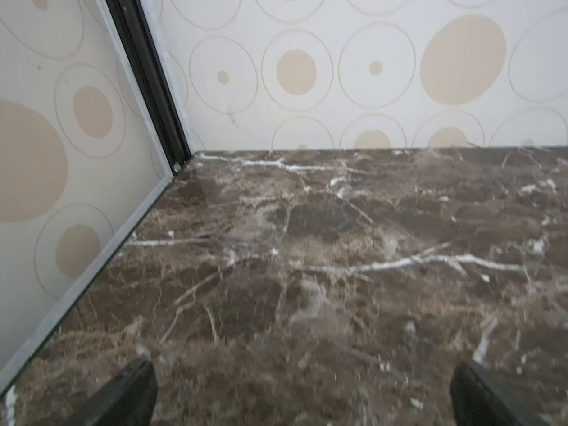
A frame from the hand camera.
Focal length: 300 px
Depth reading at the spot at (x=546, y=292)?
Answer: 22.9 cm
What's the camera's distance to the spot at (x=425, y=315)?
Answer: 23.1 cm
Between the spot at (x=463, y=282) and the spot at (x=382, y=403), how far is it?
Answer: 12.0 cm
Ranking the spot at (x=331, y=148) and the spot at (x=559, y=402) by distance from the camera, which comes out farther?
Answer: The spot at (x=331, y=148)
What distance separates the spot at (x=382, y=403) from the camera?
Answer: 19.2 cm
